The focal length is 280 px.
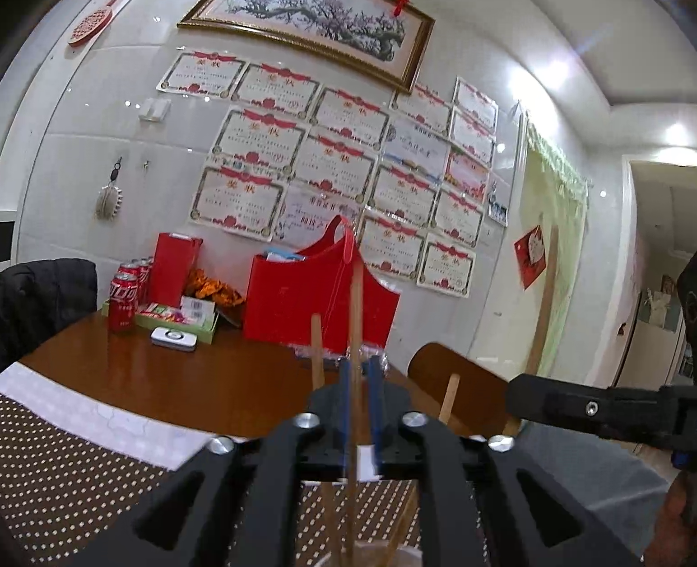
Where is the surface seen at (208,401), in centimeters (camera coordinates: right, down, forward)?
(-21.4, 17.5, 35.5)

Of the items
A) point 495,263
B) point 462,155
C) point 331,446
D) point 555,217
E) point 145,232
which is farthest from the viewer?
point 555,217

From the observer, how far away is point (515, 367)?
1525 mm

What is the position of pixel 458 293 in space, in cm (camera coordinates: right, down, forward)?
(46.1, 3.9, 109.9)

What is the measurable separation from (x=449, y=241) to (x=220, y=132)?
3.015ft

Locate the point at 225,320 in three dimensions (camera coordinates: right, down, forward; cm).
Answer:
(-34.0, 9.9, 71.1)

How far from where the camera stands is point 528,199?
4.132 feet

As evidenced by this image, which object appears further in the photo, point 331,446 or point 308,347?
point 308,347

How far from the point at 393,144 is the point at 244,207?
0.560 meters

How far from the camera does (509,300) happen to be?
1371mm

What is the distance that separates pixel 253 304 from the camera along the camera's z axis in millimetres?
661

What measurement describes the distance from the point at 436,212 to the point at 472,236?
0.216m

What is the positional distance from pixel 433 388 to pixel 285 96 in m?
1.056

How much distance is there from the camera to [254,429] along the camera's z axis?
1.086 feet

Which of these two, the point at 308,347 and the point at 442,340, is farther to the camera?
the point at 442,340

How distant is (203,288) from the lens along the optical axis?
2.182ft

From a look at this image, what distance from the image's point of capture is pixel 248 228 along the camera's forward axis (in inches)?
31.41

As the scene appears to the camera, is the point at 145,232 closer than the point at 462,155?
Yes

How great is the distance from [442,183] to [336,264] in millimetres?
609

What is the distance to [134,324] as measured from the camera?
48.3cm

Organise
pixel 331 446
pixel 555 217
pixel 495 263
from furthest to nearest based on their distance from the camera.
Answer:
1. pixel 555 217
2. pixel 495 263
3. pixel 331 446

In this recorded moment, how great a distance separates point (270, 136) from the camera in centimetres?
76.9

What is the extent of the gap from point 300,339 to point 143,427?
1.581ft
